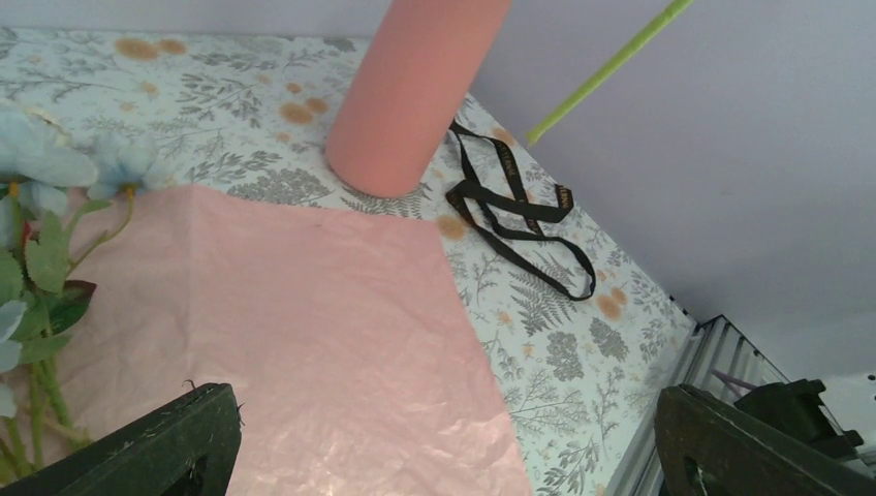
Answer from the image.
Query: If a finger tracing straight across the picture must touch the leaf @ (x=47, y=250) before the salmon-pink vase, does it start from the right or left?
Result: left
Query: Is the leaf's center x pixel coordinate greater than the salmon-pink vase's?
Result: no
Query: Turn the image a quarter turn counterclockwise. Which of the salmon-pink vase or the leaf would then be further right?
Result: the leaf
